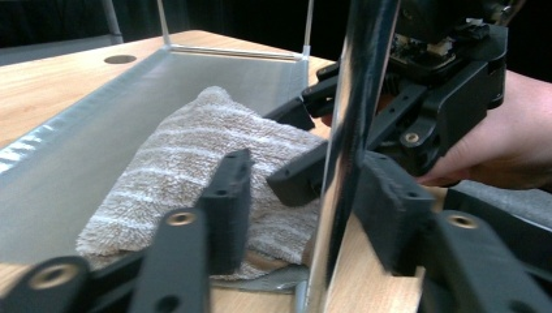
**The spot at pixel (78, 209) is how far from the camera?**
8.0in, roughly.

**The spot at pixel (471, 98) is how far from the camera?**
5.0in, roughly.

**The spot at pixel (48, 184) is how far from the camera?**
8.8in, roughly.

**The spot at pixel (35, 89) is how far from the camera?**
14.3in, roughly.

**The spot at pixel (468, 21) is how far from the camera?**
5.2in, roughly.

**The spot at pixel (210, 144) is how far from the camera?**
5.8in, roughly.

